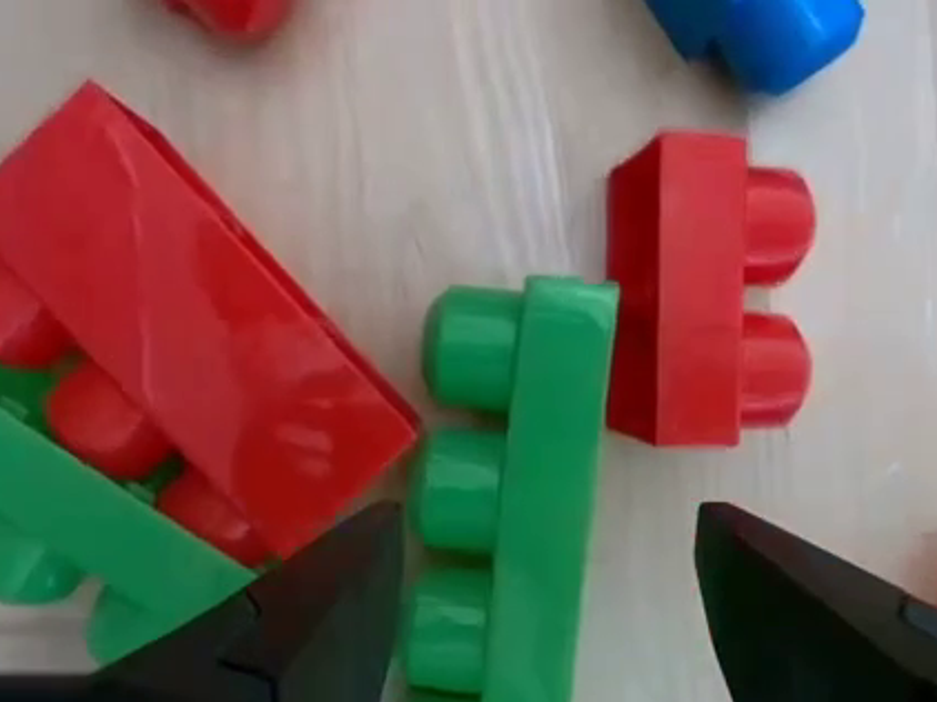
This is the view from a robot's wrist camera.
Input: What's the remaining forward stroke to the red two-stud block near (711, 214)? Report lengths in inches. Tell me briefly.
Output: It's 2.0 in.
Input: Project the fingertip-to-small blue block near (776, 36) vector onto the approach axis: how long is it? Report lengths in inches. Tell me briefly.
Output: 2.7 in ahead.
Input: what's the side-to-side gap from the fingers to the red two-stud block near (711, 214)
Report lengths in inches. Tell me briefly.
Output: Should be 1.4 in right.
Input: How far is the green block near (518, 345) from the end of the gripper fingers? Report lengths in inches. Tell me briefly.
Output: Something like 1.9 in.
Input: What's the sideways correction so the jaws line up with the small blue block near (776, 36)? Report lengths in inches. Tell me briefly.
Output: My estimate is 2.0 in right.
